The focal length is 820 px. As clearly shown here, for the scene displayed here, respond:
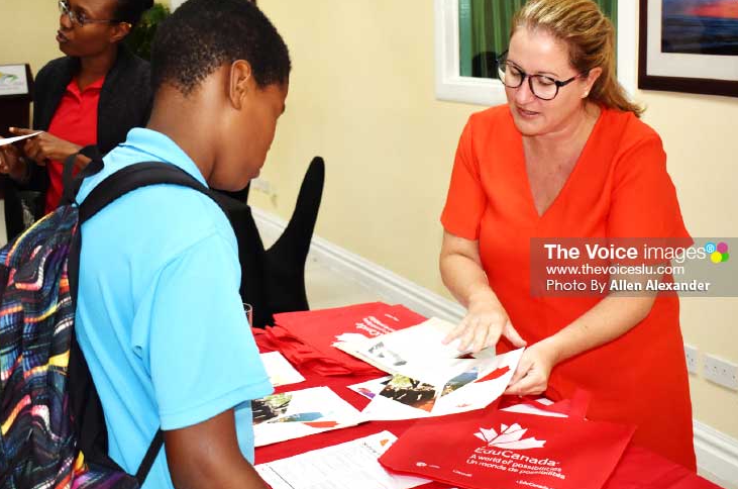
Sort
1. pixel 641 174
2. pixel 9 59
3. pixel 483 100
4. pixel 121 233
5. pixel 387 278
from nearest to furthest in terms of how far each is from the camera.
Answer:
pixel 121 233
pixel 641 174
pixel 483 100
pixel 387 278
pixel 9 59

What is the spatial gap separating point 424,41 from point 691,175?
5.66 ft

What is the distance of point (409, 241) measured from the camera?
445 centimetres

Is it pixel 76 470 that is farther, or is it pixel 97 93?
pixel 97 93

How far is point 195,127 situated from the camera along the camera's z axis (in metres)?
1.01

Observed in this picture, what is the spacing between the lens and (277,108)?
1094 millimetres

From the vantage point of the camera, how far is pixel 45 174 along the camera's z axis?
8.53 feet

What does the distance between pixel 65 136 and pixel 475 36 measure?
198 centimetres

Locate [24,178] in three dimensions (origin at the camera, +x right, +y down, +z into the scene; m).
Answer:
(-1.08, -0.21, 2.53)

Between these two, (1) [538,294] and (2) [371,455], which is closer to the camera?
(2) [371,455]

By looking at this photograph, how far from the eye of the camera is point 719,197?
105 inches

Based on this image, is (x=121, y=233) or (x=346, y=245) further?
(x=346, y=245)

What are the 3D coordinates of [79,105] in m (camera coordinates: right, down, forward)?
(-0.95, -0.45, 2.65)

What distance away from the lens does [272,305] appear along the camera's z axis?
109 inches

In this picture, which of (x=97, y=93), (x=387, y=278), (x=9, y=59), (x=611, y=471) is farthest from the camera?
(x=9, y=59)

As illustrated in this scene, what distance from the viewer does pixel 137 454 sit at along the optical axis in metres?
0.94

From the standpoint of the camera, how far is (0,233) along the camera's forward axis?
6588 mm

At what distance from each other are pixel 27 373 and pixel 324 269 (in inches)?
175

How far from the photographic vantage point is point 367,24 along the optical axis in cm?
452

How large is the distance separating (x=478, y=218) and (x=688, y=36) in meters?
1.20

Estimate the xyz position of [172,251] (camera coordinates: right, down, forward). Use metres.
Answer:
(-0.21, 0.01, 0.86)

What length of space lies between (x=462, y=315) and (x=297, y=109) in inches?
87.9

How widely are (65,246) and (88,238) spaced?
3 cm
